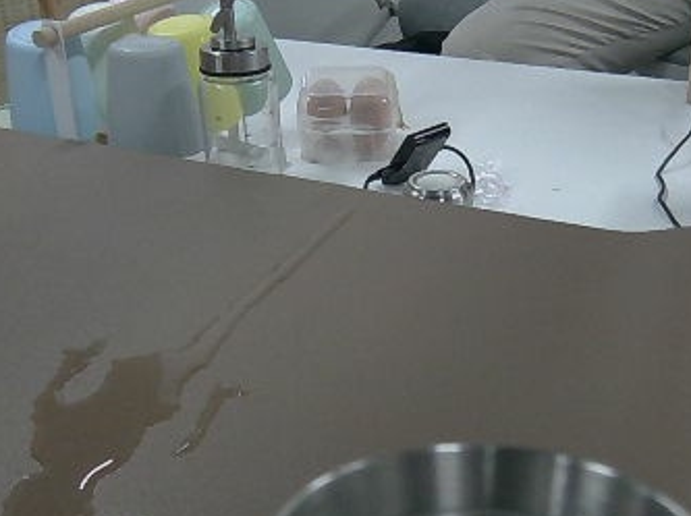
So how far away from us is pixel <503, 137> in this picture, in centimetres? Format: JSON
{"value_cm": 101.7}
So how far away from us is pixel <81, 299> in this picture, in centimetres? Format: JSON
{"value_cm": 50.9}
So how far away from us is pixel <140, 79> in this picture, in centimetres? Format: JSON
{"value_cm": 73.9}
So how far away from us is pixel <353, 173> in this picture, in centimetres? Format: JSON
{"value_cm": 94.0}
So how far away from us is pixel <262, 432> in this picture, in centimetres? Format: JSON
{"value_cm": 39.9}
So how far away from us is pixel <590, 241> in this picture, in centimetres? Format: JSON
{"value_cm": 55.0}
